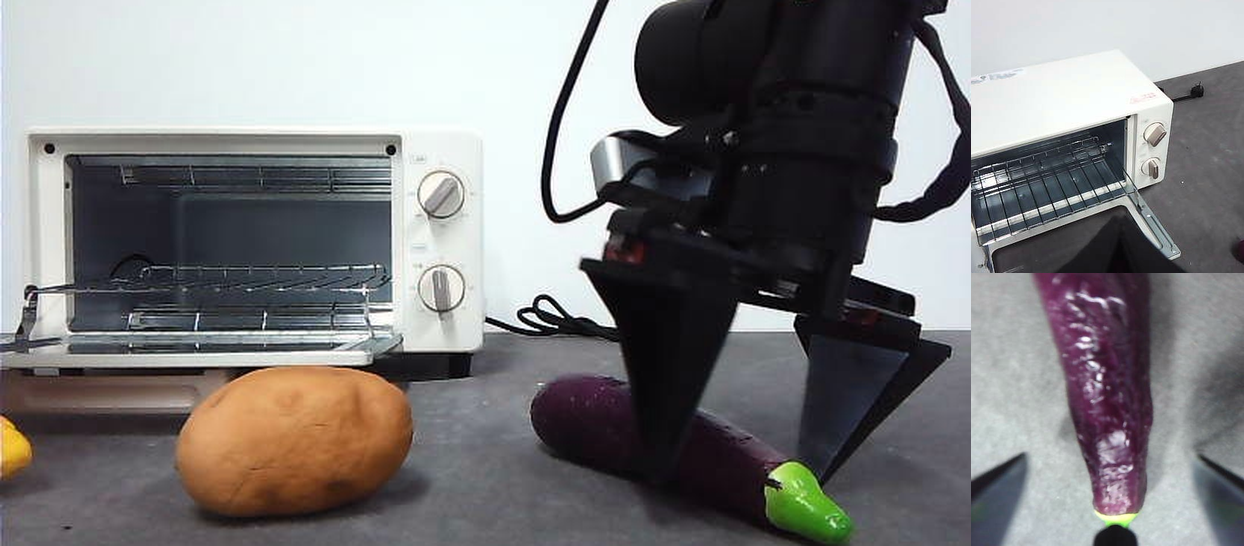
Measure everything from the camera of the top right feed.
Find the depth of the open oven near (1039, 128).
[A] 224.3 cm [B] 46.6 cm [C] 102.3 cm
B
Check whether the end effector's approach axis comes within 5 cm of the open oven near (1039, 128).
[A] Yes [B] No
B
